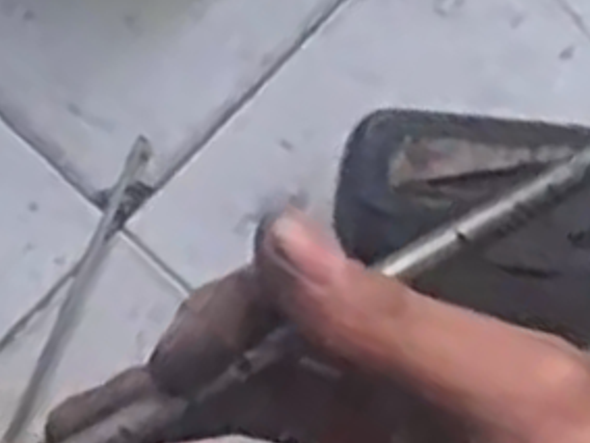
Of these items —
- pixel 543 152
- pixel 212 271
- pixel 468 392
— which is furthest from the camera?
pixel 212 271

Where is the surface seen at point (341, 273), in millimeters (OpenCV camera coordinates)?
(10, 11, 313)

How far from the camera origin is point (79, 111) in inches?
27.74

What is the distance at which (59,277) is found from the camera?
690 mm

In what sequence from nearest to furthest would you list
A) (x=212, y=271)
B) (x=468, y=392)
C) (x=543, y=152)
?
(x=468, y=392) < (x=543, y=152) < (x=212, y=271)

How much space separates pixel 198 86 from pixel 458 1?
0.440 ft

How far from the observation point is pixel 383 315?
0.31 m

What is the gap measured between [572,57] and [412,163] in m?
0.14

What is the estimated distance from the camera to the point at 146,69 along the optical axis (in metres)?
0.71

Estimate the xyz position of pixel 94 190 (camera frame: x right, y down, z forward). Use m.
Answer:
(-0.094, -0.015, 0.698)

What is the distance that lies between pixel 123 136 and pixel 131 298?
77mm

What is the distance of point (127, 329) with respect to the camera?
68.7 centimetres

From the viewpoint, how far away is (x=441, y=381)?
12.08 inches

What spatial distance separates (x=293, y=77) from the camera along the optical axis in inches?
28.07

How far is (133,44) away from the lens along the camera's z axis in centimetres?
71.1

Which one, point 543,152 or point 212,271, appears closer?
point 543,152

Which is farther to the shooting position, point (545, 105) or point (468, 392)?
point (545, 105)

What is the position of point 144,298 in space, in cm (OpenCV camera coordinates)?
(-7.0, 3.6, 68.8)

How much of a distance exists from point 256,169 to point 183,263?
56mm

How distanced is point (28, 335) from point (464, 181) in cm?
21.6

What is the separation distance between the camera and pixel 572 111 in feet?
2.35

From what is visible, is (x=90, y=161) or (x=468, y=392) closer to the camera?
(x=468, y=392)

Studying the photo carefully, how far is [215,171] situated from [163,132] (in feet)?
0.10
